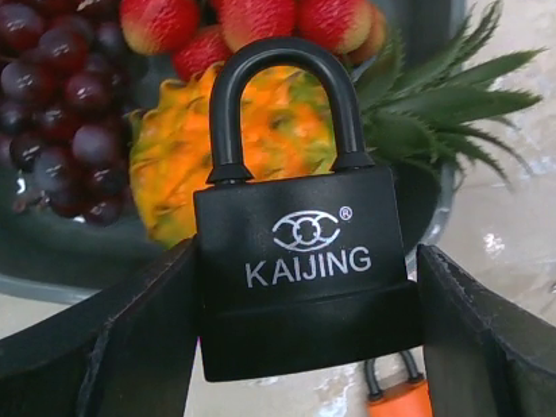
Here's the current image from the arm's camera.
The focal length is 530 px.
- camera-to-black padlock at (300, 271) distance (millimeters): 131
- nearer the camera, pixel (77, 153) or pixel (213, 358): pixel (213, 358)
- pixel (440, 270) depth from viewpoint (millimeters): 117
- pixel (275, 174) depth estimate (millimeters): 212
